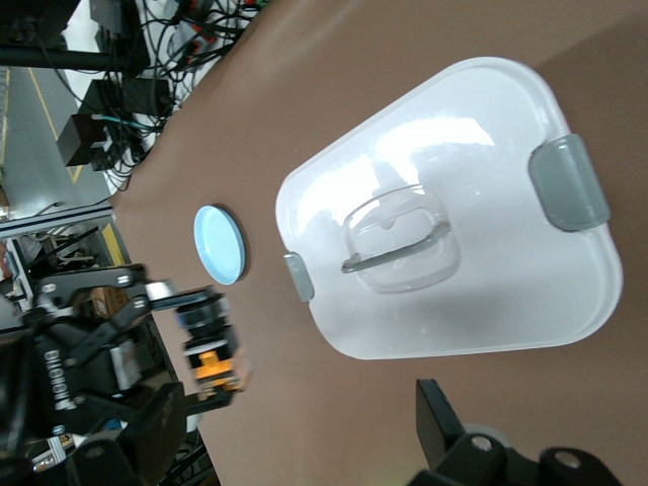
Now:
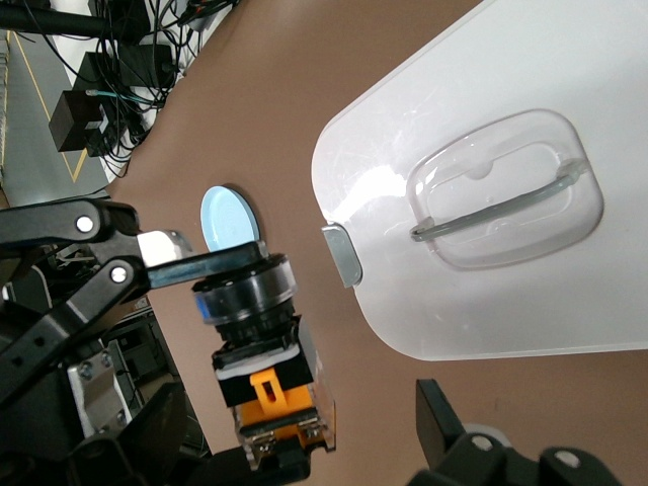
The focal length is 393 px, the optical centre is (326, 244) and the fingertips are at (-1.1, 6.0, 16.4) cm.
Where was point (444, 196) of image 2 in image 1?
[367, 239]
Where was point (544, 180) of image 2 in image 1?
[424, 234]
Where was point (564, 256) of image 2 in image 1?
[441, 287]
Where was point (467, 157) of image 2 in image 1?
[379, 212]
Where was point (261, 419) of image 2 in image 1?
[206, 375]
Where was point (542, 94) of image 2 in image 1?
[421, 176]
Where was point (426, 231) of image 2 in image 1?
[353, 265]
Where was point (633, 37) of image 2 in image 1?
[468, 148]
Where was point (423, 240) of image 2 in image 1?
[353, 270]
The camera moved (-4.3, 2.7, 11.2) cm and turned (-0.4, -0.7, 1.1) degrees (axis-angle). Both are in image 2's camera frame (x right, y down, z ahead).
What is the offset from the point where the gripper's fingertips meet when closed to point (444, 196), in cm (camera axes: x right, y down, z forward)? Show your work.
Match in image 1: (367, 239)
Lens distortion: small
With the camera's turn undone = (367, 239) rotated by (0.4, 0.7, -1.1) degrees = (372, 235)
Shift in x = 372 − 444 = -72 px
Pixels from centre = 372 − 326 = 46 px
Depth = (focal length × move right − pixels from centre × move ahead) / shift = (393 × (-4.3) − 46 × 11.2) / (-72) = (-1689.9 − 515.2) / (-72) = -2205.1 / (-72) = 30.6 cm
Right of the camera = (x − centre x) × depth / focal length = (444 − 326) × 30.6 / 393 = 9.2 cm
Down from the camera = (y − centre y) × depth / focal length = (196 − 244) × 30.6 / 393 = -3.7 cm
From the fingertips = (right, down, depth) − fingertips = (9.2, -3.7, 30.6) − (-1.1, 6.0, 16.4) = (10.3, -9.7, 14.2) cm
Between the fingers? no
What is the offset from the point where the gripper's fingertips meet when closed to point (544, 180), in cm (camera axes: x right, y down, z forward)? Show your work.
Match in image 1: (424, 234)
Lens distortion: small
With the camera's turn undone = (424, 234) rotated by (0.4, 0.7, -1.1) degrees = (429, 229)
Shift in x = 429 − 544 = -115 px
Pixels from centre = 429 − 326 = 103 px
Depth = (focal length × move right − pixels from centre × move ahead) / shift = (393 × (-4.3) − 103 × 11.2) / (-115) = (-1689.9 − 1153.6) / (-115) = -2843.5 / (-115) = 24.7 cm
Right of the camera = (x − centre x) × depth / focal length = (544 − 326) × 24.7 / 393 = 13.7 cm
Down from the camera = (y − centre y) × depth / focal length = (180 − 244) × 24.7 / 393 = -4.0 cm
From the fingertips = (right, down, depth) − fingertips = (13.7, -4.0, 24.7) − (-1.1, 6.0, 16.4) = (14.8, -10.0, 8.3) cm
Between the fingers? no
